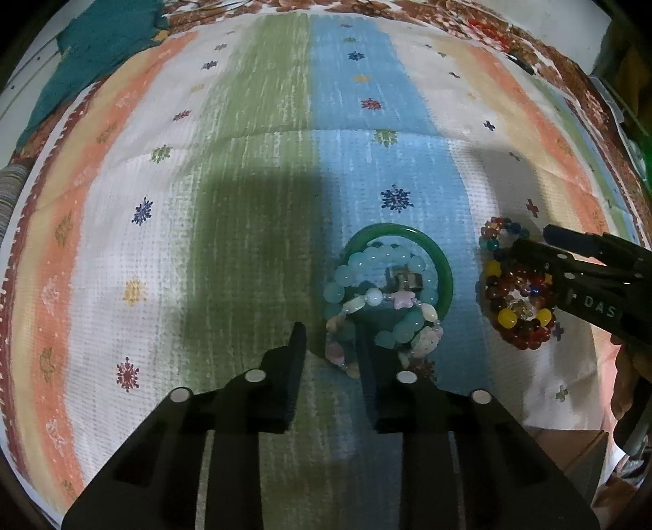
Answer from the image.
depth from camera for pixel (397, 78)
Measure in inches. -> 8.6 in
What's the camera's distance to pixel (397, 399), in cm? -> 7.0 cm
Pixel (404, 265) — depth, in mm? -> 151 mm
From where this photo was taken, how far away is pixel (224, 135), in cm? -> 17.3 cm
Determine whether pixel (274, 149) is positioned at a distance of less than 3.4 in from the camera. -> No
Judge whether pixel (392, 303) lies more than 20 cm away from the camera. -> No
